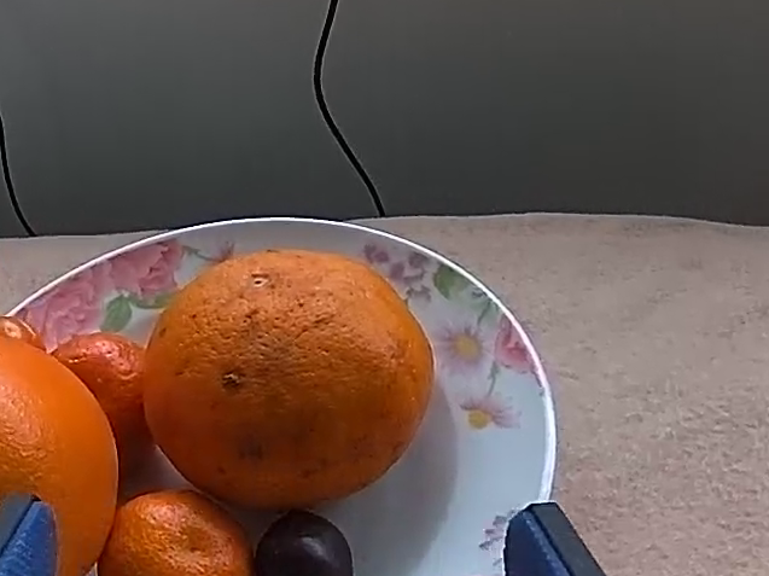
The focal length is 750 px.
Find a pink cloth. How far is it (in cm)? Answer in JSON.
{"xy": [755, 424], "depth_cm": 19.1}
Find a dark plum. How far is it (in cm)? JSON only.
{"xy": [304, 563], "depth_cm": 16.4}
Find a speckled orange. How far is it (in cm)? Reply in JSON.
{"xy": [290, 382], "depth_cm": 16.1}
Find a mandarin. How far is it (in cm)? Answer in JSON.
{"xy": [175, 569], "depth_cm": 15.6}
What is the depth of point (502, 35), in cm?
36.7
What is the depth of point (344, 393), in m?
0.16
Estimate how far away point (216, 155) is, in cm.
44.5
